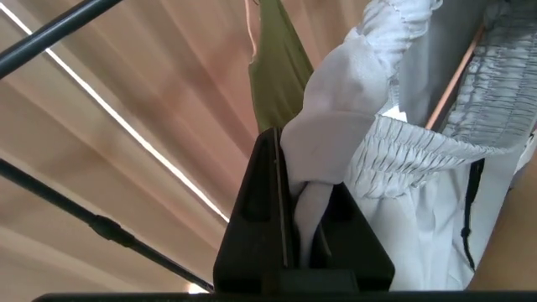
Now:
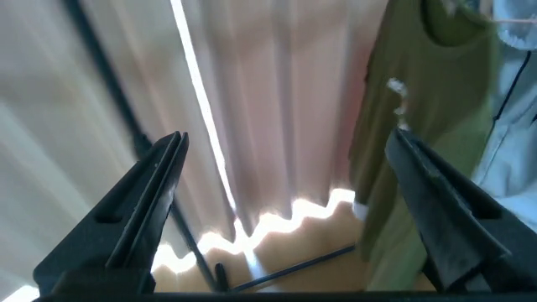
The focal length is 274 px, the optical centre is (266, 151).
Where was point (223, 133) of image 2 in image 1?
[192, 168]
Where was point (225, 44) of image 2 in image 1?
[155, 106]
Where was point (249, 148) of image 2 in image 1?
[220, 170]
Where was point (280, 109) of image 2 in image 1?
[230, 131]
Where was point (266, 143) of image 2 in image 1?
[232, 161]
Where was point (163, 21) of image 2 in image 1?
[99, 111]
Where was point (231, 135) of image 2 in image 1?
[199, 167]
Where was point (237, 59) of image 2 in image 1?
[170, 111]
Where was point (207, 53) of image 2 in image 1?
[145, 117]
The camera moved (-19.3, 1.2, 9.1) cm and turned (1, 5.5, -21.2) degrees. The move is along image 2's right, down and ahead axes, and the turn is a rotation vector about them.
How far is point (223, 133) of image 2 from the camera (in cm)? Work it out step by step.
Same point in image 1: (192, 168)
Lens distortion: small
Corrected for the turn = (192, 168) rotated by (-1, -5.5, 21.2) degrees = (161, 140)
Parallax in x = 161 - 223 = -62 px
Pixels from centre = 161 - 266 = -105 px
Depth = (focal length * move right - pixels from centre * move ahead) / parallax = (274 * (-19.3) - (-105) * 9.1) / (-62) = (-5288.2 - (-955.5)) / (-62) = -4332.7 / (-62) = 69.9 cm
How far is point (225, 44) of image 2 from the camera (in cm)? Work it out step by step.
Same point in image 1: (155, 106)
Lens distortion: small
Corrected for the turn = (155, 106) rotated by (-1, -5.5, 21.2) degrees = (148, 66)
Parallax in x = 148 - 225 = -77 px
Pixels from centre = 148 - 266 = -118 px
Depth = (focal length * move right - pixels from centre * move ahead) / parallax = (274 * (-19.3) - (-118) * 9.1) / (-77) = (-5288.2 - (-1073.8)) / (-77) = -4214.4 / (-77) = 54.7 cm
